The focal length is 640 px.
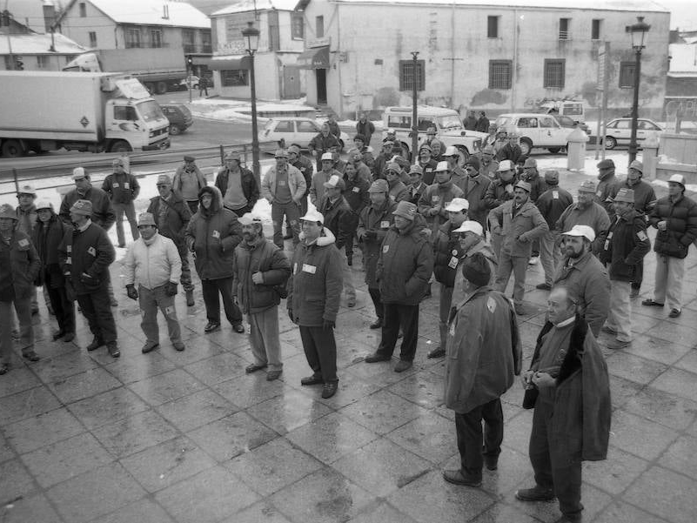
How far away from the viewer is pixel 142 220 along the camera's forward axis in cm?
736

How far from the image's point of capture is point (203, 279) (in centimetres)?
801

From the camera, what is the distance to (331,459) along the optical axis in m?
5.31

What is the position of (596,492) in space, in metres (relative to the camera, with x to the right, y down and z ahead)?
(1.84, 1.71, 4.75)

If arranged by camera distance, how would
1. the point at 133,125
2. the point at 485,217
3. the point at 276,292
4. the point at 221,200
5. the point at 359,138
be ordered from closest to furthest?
the point at 276,292 → the point at 221,200 → the point at 485,217 → the point at 359,138 → the point at 133,125

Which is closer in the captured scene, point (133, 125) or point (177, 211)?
point (177, 211)

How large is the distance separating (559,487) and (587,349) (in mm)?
990

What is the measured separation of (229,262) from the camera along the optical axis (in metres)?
8.00

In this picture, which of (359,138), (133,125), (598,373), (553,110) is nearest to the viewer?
(598,373)

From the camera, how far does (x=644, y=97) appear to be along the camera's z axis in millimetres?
43748

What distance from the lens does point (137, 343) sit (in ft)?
26.2

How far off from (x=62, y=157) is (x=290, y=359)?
19.0 meters

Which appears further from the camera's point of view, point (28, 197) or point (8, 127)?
point (8, 127)

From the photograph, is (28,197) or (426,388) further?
(28,197)

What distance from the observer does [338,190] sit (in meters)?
8.91

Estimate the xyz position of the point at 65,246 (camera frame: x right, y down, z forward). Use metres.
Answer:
(-3.40, -0.18, 7.70)

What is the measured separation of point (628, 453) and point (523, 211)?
3.71 metres

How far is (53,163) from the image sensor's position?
20.4m

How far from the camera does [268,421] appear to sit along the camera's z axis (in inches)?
234

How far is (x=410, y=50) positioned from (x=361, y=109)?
459cm

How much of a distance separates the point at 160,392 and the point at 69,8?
64.3m

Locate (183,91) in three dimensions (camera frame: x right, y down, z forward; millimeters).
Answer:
(-14685, -15069, 56946)

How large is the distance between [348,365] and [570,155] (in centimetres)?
1577
